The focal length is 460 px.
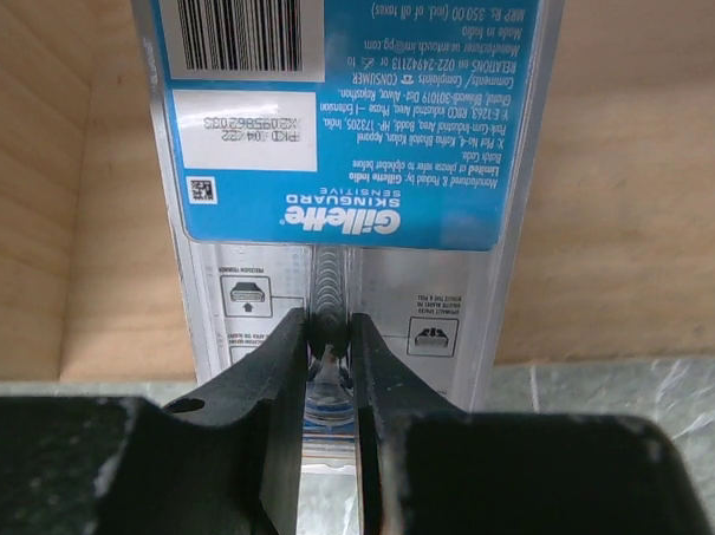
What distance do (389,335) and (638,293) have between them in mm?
91

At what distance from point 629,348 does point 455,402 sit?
0.063m

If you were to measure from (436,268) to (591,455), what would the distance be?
11.1cm

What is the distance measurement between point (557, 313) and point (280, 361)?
109mm

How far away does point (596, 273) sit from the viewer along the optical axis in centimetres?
16.6

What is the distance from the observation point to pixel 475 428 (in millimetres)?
33

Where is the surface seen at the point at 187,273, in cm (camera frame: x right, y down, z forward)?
(-5.1, 0.2, 13.8)

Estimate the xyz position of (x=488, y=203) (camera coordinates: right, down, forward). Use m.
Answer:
(0.031, -0.015, 0.111)

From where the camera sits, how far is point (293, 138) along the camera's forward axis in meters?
0.103

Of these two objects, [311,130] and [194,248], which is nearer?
[311,130]

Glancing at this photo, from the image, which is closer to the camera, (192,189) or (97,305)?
(192,189)

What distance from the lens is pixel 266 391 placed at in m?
0.083

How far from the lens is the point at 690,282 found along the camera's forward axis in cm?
16.2

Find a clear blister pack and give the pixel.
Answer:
(353, 123)

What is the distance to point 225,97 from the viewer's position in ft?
0.325

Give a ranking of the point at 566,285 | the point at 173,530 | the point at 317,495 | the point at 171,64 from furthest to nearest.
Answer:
the point at 317,495
the point at 566,285
the point at 171,64
the point at 173,530

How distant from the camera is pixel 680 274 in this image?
6.43 inches

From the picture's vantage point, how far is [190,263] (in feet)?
0.442
